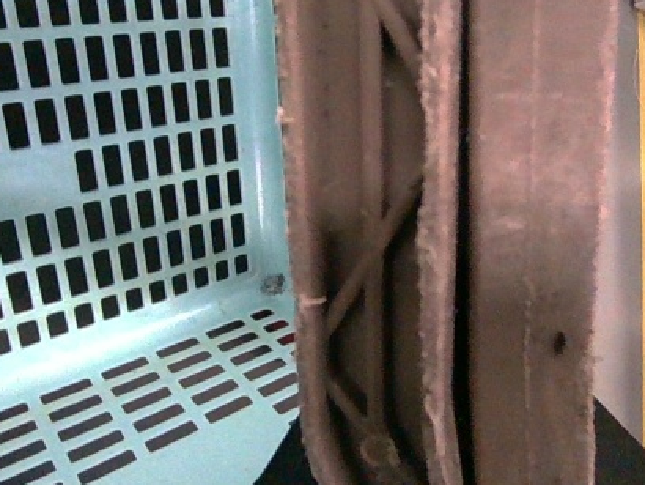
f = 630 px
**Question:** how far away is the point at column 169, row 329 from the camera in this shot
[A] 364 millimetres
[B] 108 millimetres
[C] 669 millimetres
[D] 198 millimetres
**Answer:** [A] 364 millimetres

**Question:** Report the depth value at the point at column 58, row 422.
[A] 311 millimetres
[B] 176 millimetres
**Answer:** [A] 311 millimetres

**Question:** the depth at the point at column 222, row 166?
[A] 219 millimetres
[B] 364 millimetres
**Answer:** [B] 364 millimetres

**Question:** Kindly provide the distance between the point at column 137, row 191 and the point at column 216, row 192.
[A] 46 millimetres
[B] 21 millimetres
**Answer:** [A] 46 millimetres

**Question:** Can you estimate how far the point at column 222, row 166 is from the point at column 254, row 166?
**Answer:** 20 millimetres

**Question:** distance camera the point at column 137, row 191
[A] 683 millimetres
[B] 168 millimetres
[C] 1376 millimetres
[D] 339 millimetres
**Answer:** [D] 339 millimetres

